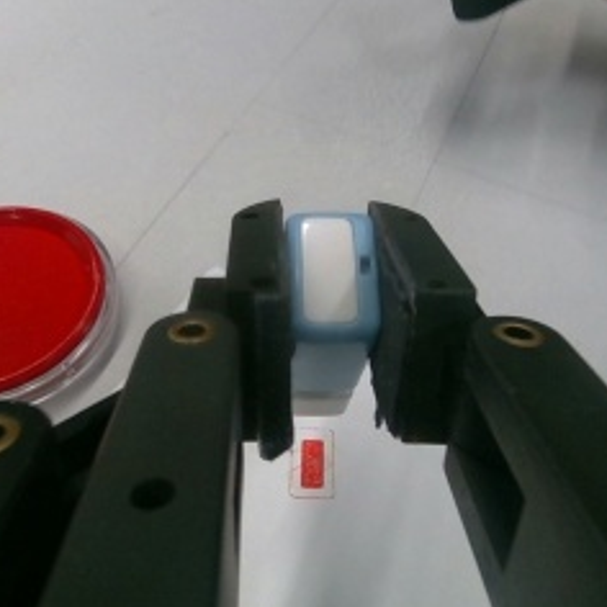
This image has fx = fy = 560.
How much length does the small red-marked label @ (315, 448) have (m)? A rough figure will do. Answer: ~0.02 meters
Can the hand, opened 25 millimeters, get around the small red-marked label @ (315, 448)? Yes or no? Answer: yes
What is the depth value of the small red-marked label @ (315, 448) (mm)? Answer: ~174 millimeters
